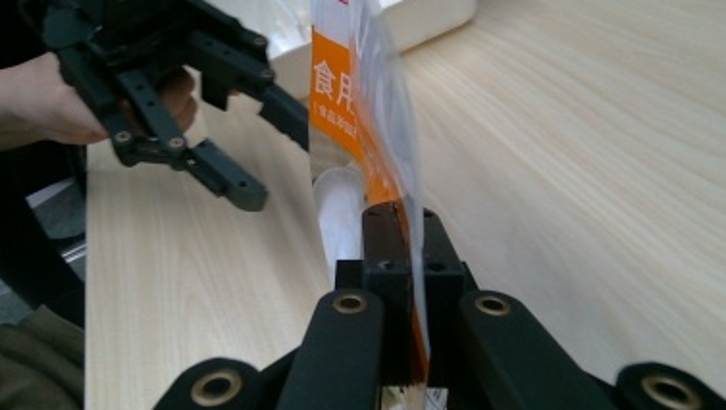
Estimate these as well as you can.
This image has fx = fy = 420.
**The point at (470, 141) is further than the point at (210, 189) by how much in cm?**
8 cm

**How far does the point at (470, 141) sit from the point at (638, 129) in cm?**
10 cm

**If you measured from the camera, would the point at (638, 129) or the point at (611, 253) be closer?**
The point at (611, 253)

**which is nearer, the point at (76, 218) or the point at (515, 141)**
The point at (515, 141)

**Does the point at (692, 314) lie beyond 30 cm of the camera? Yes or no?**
No

